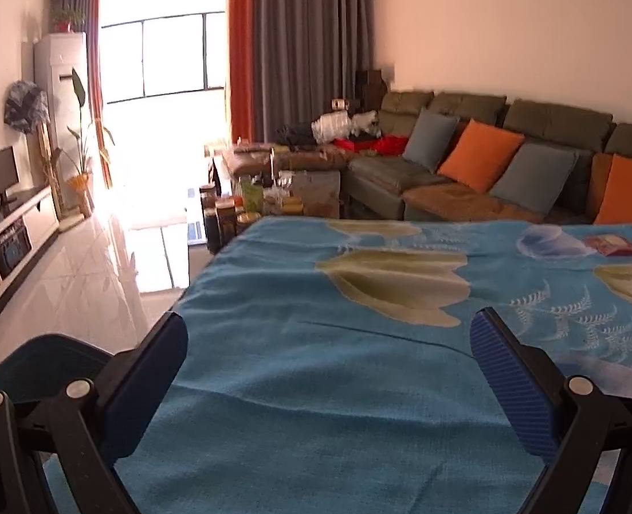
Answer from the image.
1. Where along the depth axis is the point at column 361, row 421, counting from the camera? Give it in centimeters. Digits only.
18.8
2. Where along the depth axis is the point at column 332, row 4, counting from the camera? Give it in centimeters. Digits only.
311.6
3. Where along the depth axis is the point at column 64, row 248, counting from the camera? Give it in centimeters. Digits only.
225.9
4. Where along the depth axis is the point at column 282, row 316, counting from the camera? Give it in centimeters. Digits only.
28.7
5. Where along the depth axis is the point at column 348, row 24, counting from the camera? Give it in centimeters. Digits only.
325.1
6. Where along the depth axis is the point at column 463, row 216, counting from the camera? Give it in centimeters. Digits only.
145.8
